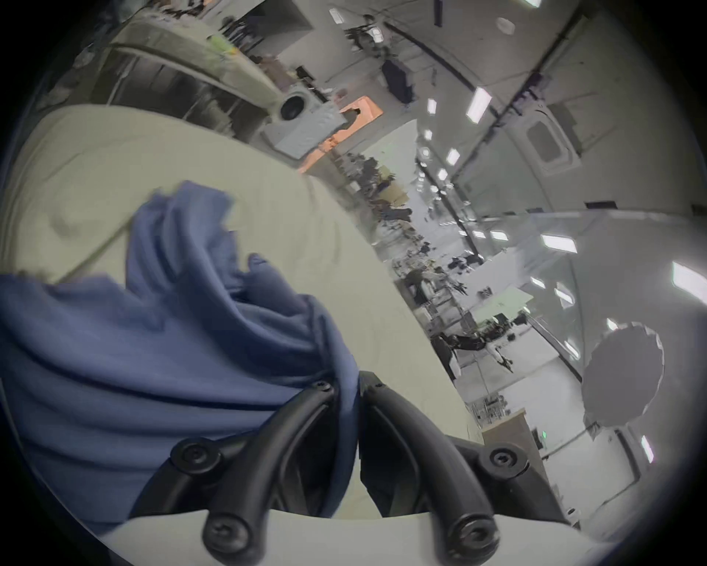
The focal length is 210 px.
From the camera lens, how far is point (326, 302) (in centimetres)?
40.1

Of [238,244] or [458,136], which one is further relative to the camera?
[458,136]

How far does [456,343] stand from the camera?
8.600ft

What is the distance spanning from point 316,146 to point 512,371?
160.87 inches

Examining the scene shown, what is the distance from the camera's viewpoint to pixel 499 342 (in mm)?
2275

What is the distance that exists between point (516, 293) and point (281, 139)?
16.323ft

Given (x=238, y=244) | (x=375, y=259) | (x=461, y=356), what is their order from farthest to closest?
(x=461, y=356) → (x=375, y=259) → (x=238, y=244)

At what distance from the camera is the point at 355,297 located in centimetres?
53.2

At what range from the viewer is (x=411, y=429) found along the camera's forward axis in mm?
61

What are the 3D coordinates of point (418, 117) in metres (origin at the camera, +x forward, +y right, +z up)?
(5.510, 2.243, 5.768)

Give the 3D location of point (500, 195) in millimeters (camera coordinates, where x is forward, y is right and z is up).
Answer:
(5758, 5170, 3104)

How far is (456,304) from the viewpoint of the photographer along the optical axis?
151.51 inches

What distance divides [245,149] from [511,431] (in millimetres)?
2048

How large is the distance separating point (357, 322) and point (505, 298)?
15.425 feet

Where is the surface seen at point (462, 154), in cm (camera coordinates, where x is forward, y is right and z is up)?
(571.3, 376.7, 450.3)

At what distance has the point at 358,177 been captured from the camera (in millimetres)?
6133

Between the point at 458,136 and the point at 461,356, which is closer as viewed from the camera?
the point at 461,356

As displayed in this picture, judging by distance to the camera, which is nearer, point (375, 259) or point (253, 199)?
point (253, 199)

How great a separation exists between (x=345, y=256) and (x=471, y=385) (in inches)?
133.73

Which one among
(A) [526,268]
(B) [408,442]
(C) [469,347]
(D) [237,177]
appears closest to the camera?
(B) [408,442]

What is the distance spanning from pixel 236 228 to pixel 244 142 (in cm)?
142.4

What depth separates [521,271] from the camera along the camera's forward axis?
16.770ft

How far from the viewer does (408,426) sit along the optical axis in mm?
63
